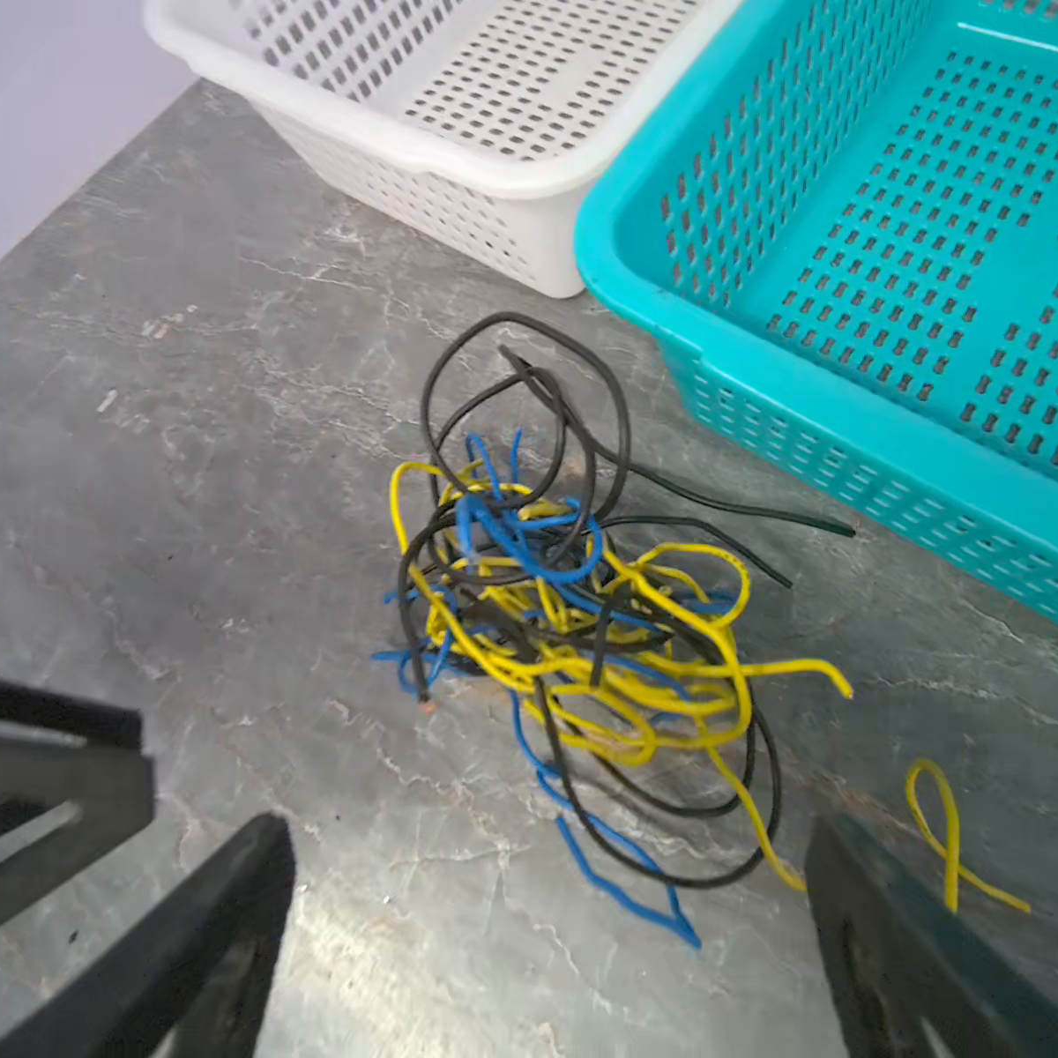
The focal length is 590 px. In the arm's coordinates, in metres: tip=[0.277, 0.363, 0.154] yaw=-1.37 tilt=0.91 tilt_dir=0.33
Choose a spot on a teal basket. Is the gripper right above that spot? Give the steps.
Teal basket: at (988, 248)
Going straight down, the gripper lands at: (606, 819)
Gap right in the image: about 0.192 m
Gap up in the image: about 0.225 m
Image right, in the arm's axes = (cos(yaw), sin(yaw)) = (cos(-1.37), sin(-1.37)) = (0.199, -0.980)
Image up, in the arm's axes = (-sin(yaw), cos(yaw)) = (0.980, 0.199)
Move = gap right * image right + gap up * image up = 0.192 * (0.199, -0.980) + 0.225 * (0.980, 0.199) = (0.259, -0.143) m
New position = tip + move = (0.277, 0.363) + (0.259, -0.143) = (0.536, 0.220) m
Distance to move = sqrt(0.259^2 + (-0.143)^2) = 0.296 m
Lined up (within 0.02 m)? 0.296 >= 0.02, so no
